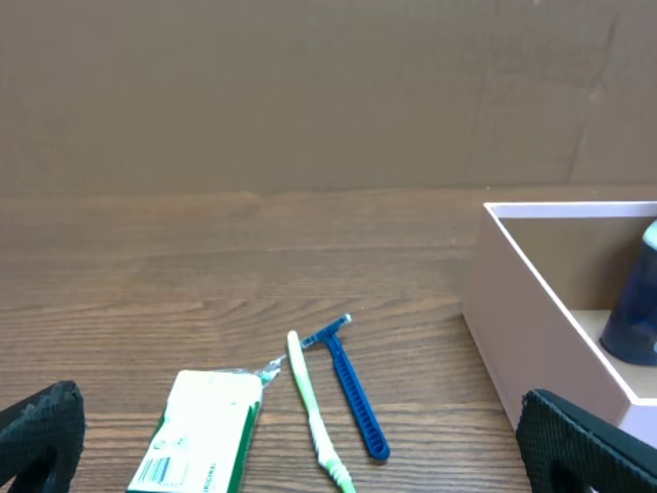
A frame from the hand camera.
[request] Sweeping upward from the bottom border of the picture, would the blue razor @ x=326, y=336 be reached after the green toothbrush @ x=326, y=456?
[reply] yes
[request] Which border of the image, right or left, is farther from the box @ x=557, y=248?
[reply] left
